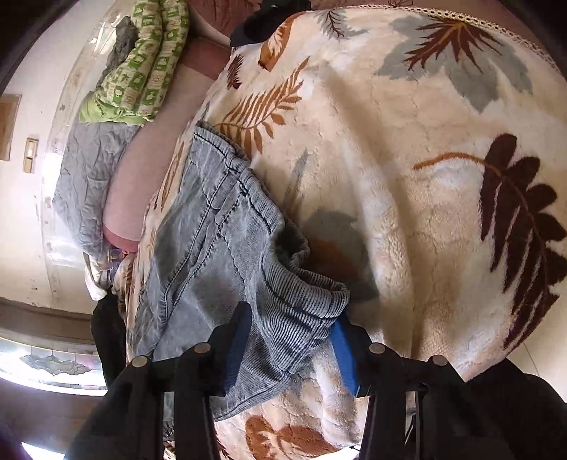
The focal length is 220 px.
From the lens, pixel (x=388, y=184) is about 10.3 centimeters away.
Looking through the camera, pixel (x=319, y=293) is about 10.2 centimeters away.
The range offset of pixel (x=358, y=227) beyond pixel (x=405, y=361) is 4.6 centimeters.
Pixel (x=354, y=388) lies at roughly 6.4 centimeters from the camera.
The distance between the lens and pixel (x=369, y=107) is 11.6 centimeters.
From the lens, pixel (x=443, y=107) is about 8.1 centimeters away.
